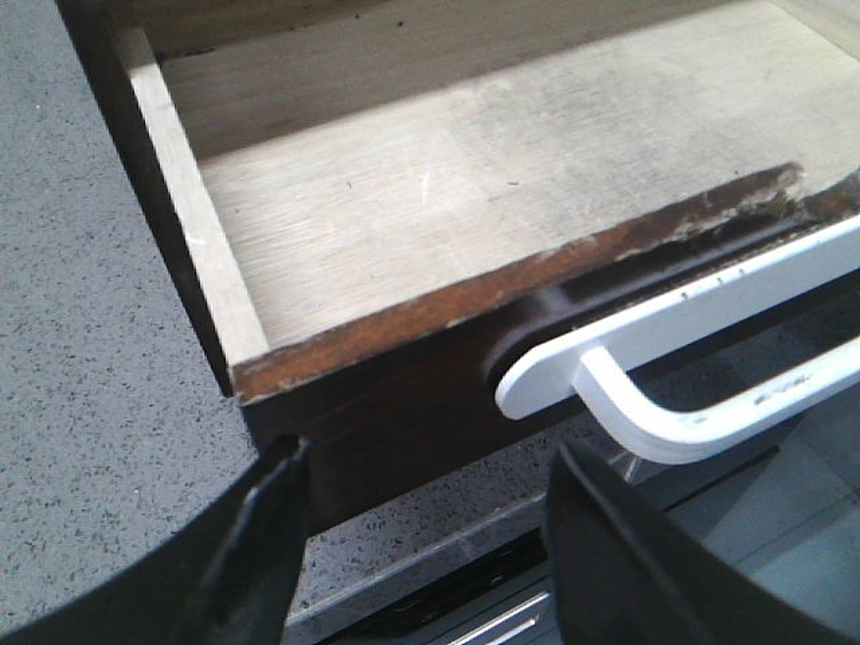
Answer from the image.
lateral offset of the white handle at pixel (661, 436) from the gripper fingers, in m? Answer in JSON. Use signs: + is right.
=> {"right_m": 0.052}
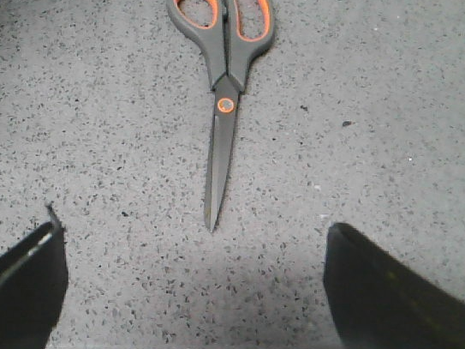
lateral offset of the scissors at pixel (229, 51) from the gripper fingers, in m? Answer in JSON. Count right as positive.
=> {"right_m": 0.022}
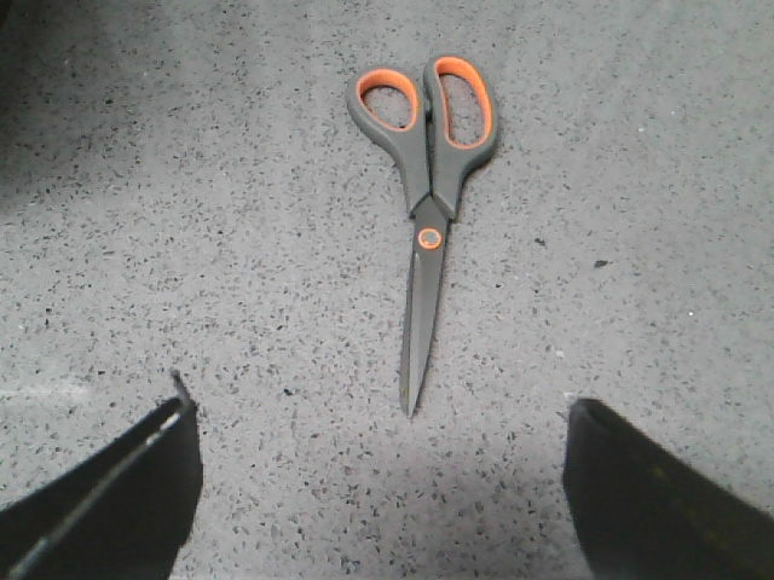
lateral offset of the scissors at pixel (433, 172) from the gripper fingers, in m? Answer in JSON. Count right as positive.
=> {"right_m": 0.023}
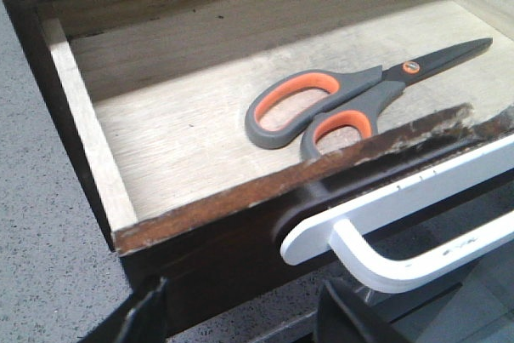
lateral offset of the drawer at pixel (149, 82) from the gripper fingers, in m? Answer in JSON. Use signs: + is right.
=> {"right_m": -0.060}
